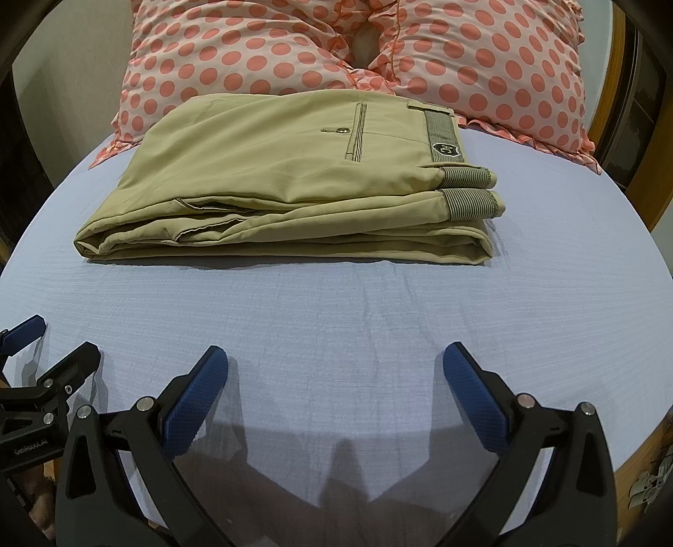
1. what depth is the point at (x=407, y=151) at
19 centimeters.
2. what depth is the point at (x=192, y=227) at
13 centimeters.
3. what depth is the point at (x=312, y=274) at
14 centimeters.
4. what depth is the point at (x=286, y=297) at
13 centimeters.
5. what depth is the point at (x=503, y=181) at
20 centimeters.
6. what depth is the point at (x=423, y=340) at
12 centimeters.
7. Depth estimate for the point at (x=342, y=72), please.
30 centimeters.
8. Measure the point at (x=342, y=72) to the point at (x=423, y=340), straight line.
38 centimeters.
